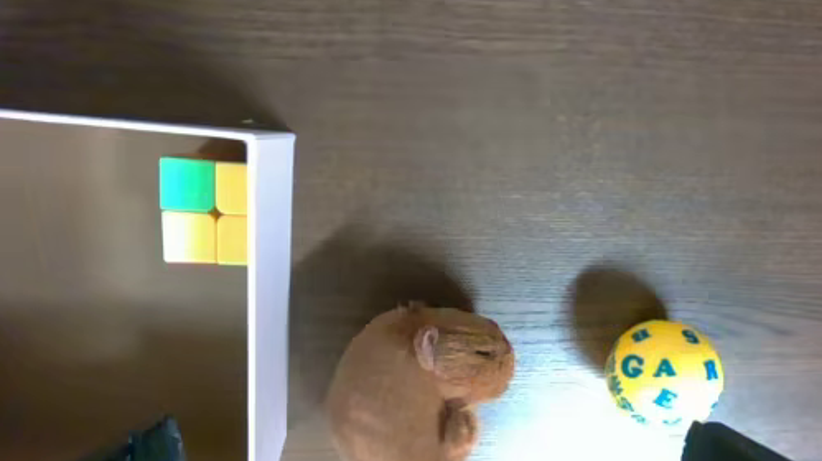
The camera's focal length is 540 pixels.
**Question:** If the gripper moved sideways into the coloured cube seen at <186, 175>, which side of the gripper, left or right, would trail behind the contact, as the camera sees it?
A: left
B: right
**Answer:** B

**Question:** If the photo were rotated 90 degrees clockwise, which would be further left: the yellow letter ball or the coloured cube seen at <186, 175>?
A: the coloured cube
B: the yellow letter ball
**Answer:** B

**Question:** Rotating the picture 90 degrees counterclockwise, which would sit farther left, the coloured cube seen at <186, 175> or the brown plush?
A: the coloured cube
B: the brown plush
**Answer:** A

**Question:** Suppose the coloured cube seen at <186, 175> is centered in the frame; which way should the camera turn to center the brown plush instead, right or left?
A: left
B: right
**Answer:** B

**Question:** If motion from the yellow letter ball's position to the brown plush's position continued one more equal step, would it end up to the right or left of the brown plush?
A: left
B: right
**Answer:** A

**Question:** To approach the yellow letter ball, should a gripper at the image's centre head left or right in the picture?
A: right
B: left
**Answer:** A

